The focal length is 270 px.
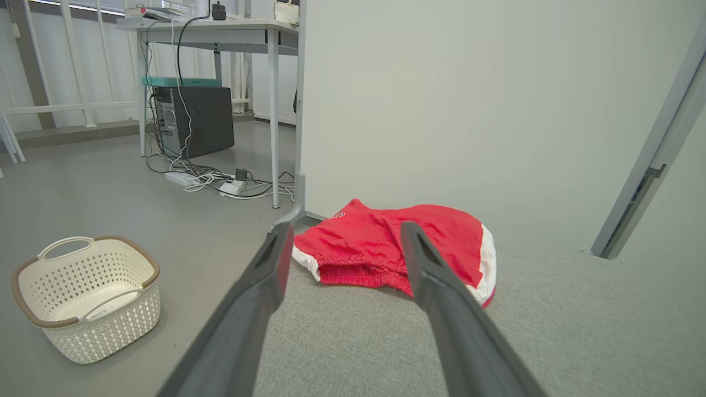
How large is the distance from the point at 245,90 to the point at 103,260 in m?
3.067

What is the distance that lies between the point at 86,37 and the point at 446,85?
9.641 feet

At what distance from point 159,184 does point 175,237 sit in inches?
26.03

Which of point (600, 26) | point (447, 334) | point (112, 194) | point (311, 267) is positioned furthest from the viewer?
point (112, 194)

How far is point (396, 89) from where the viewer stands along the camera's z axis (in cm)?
82.4

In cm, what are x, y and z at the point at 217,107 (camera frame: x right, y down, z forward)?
(-103.7, -78.9, 205.9)

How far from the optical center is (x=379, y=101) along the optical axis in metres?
0.862

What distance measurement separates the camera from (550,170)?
28.15 inches

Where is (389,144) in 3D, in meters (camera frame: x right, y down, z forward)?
(0.123, -0.220, 0.897)

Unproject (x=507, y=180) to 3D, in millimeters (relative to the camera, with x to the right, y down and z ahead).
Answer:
(448, -86, 772)

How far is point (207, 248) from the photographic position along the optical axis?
1.025 meters

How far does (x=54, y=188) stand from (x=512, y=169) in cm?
213.4

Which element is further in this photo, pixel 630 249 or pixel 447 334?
pixel 630 249

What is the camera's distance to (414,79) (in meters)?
0.793

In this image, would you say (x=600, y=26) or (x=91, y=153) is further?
(x=91, y=153)

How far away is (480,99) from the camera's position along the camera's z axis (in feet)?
2.406

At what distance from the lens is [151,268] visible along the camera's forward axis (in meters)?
0.671

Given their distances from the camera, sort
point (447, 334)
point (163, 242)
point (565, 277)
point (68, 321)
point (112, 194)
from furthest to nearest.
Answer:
point (112, 194) > point (163, 242) > point (68, 321) > point (565, 277) > point (447, 334)

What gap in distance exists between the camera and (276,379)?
22.6 centimetres

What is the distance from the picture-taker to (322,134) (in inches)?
39.47

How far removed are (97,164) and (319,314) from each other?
225.0 centimetres

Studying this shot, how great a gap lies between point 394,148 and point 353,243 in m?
0.585
